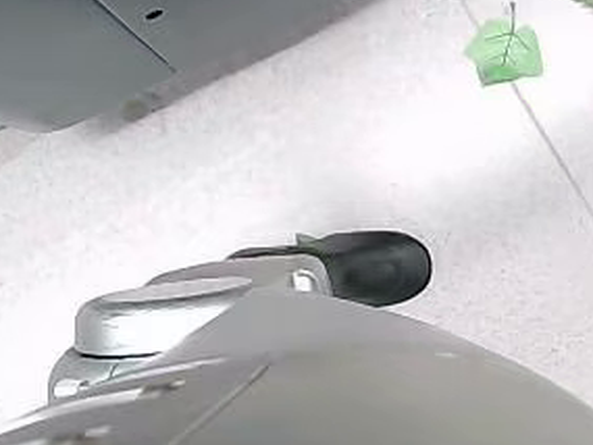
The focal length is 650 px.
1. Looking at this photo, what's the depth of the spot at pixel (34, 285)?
0.612 meters
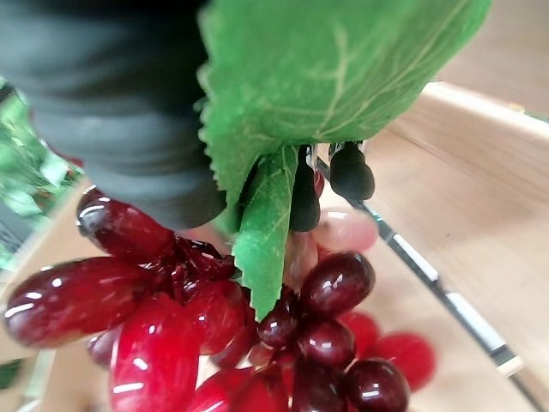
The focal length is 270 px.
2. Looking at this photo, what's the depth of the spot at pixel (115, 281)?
0.086 meters
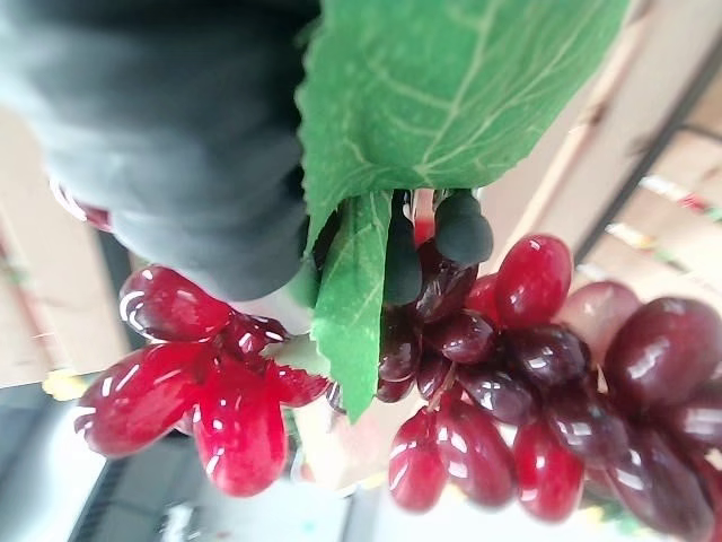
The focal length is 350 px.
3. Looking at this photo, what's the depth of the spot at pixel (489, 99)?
0.063 meters
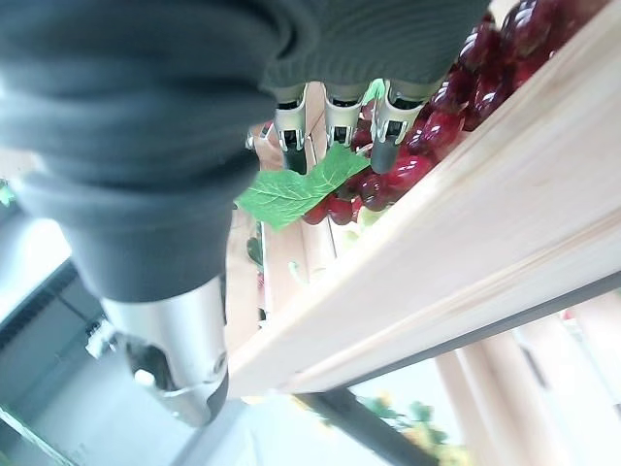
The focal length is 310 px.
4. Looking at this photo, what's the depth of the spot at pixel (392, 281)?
0.150 meters
